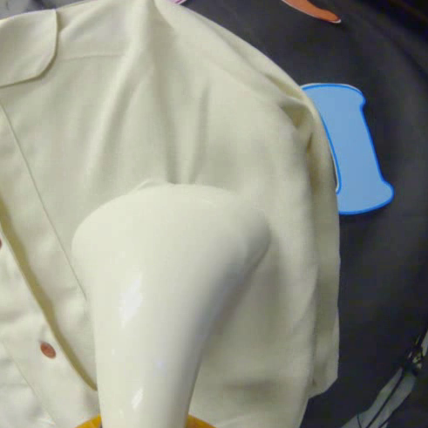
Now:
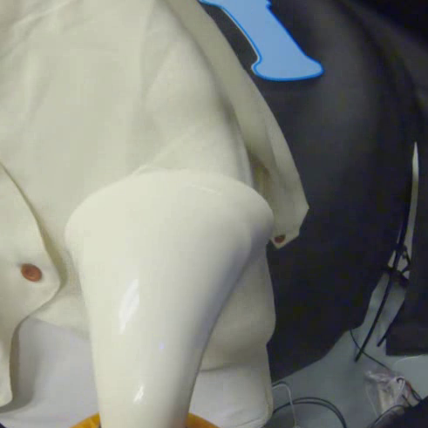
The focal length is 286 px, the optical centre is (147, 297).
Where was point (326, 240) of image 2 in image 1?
[350, 355]
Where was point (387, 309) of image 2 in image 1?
[395, 396]
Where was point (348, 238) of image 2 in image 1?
[369, 352]
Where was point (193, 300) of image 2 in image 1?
moved
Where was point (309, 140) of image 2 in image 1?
[358, 276]
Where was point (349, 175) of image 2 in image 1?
[384, 304]
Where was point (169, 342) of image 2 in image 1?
moved
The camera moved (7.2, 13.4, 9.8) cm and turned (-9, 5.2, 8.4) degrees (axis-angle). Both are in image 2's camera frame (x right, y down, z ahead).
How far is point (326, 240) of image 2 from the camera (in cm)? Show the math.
In image 1: (350, 355)
Lens distortion: too large to triangulate
Estimated depth ≈ 49.4 cm
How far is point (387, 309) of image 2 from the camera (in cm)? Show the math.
In image 1: (395, 396)
Lens distortion: too large to triangulate
Estimated depth ≈ 89.0 cm
